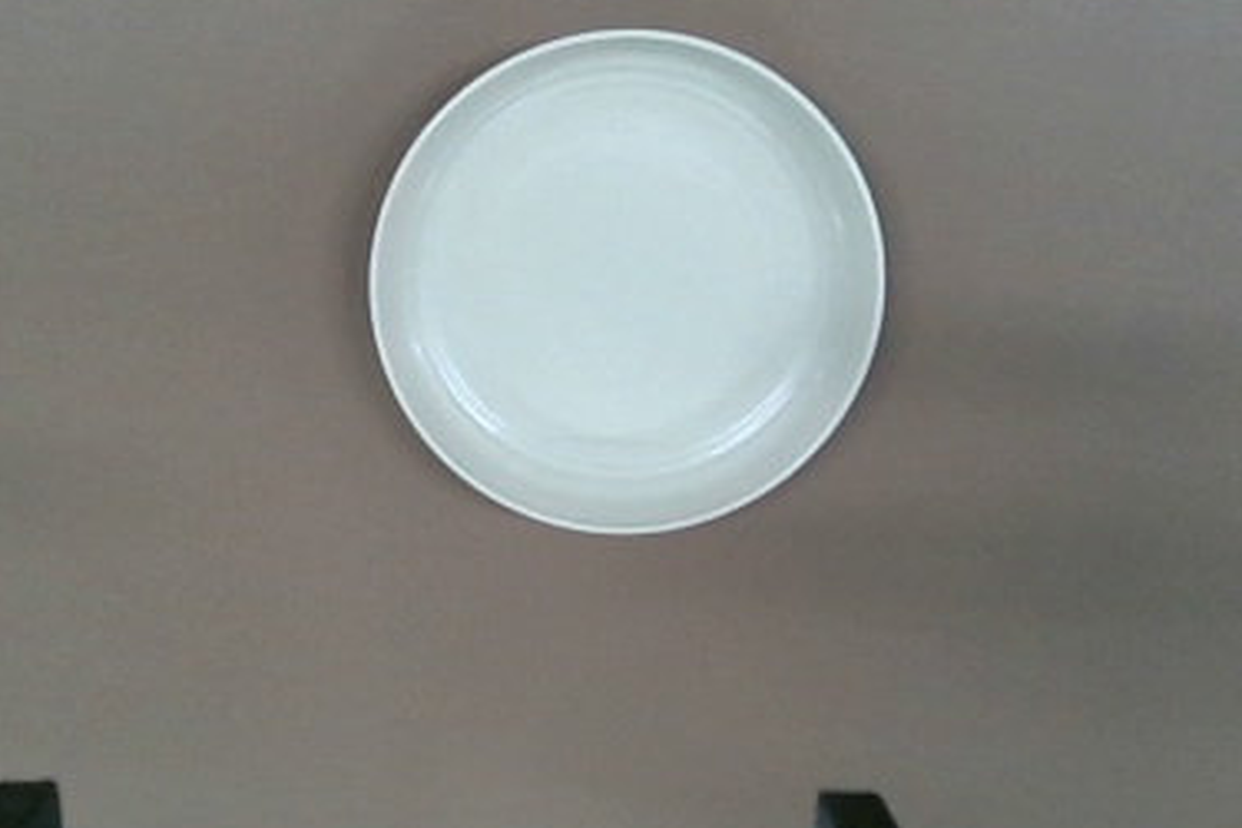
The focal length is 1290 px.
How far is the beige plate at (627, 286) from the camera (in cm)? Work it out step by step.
Actual size: about 20.0 cm
Opposite edges: (369, 283), (885, 283)
Size in the image = 885 - 369 = 516 px
Depth = focal length * actual size / size in the image = 1290 * 20.0 / 516 = 50.0 cm
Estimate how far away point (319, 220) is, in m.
0.516
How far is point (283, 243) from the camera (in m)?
0.519
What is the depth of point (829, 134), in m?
0.478
